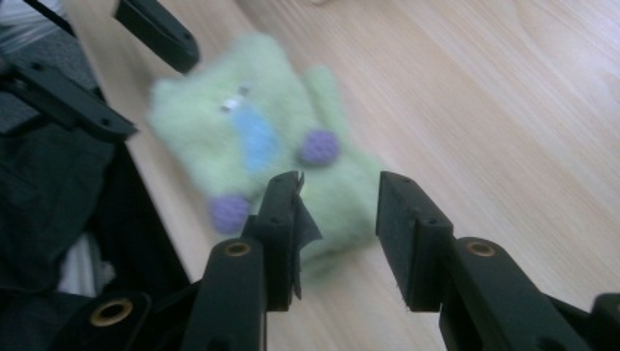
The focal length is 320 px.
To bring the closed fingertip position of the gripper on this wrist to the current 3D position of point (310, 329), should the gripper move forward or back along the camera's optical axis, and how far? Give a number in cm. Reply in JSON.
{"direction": "forward", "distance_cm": 3.2}

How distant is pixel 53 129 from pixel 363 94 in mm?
289

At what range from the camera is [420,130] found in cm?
17.7

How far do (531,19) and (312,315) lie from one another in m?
0.221

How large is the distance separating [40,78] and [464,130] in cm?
19.5

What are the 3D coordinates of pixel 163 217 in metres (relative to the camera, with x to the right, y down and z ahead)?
(-0.077, 0.022, 0.168)

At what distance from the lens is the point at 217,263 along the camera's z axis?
0.064 metres

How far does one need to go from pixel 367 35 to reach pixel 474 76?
6.9cm

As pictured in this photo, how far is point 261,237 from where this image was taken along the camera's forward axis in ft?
0.238

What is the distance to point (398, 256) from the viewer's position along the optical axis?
0.081 metres

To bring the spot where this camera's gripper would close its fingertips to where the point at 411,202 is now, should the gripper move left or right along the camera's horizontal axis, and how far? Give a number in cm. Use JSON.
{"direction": "right", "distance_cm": 1.7}

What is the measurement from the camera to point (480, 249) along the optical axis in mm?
69

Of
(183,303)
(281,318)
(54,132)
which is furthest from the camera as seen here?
(54,132)

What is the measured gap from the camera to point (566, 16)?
0.652 feet

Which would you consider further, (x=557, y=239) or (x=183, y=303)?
(x=557, y=239)

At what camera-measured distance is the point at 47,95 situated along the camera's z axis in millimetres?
123

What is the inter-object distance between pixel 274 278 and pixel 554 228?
0.152 metres

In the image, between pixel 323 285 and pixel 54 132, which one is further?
pixel 54 132

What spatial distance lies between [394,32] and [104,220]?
0.254 m

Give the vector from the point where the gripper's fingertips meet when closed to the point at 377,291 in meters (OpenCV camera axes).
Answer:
(0.023, 0.048, 0.037)

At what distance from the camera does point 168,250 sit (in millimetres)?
234

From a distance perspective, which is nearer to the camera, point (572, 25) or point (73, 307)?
point (572, 25)

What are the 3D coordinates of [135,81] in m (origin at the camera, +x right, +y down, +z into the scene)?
(-0.109, -0.059, 0.199)

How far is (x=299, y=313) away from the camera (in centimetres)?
14.7

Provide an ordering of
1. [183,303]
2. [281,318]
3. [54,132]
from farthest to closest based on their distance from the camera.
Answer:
[54,132] > [281,318] > [183,303]

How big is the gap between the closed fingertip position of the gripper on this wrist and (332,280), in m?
0.059

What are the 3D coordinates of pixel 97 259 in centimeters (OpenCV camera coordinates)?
(-16.8, 6.7, 25.0)
